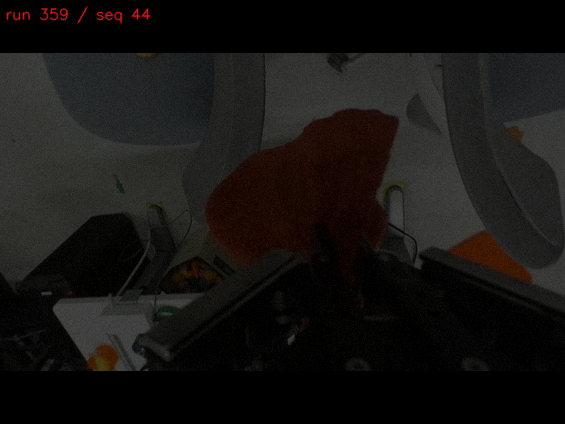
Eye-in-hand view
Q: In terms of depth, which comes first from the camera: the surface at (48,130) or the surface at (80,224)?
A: surface at (48,130)
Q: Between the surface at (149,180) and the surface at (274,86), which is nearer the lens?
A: surface at (274,86)
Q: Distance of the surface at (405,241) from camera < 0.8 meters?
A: nope
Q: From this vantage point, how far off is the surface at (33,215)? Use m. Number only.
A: 1.55
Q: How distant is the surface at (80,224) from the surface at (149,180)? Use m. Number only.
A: 0.46
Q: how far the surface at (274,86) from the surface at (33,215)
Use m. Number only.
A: 1.31
